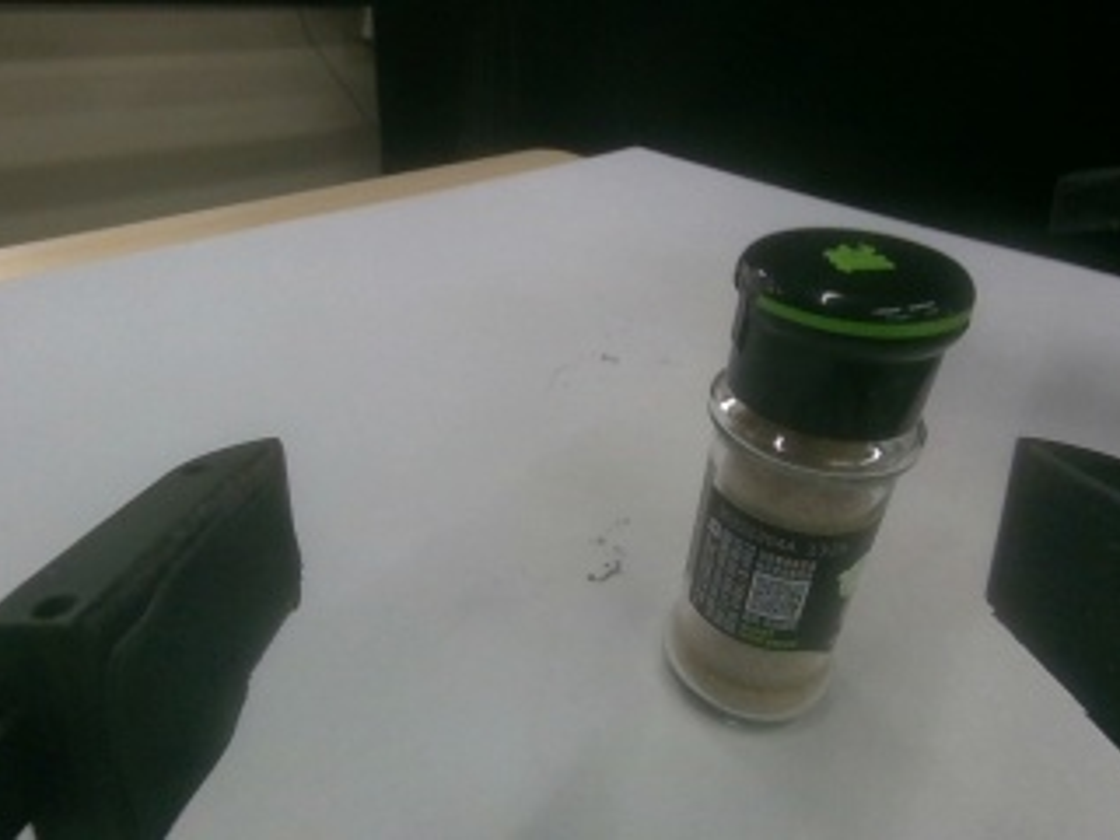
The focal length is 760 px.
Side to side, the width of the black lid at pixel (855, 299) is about 3.5 cm.
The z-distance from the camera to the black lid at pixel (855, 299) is 12.7 cm.
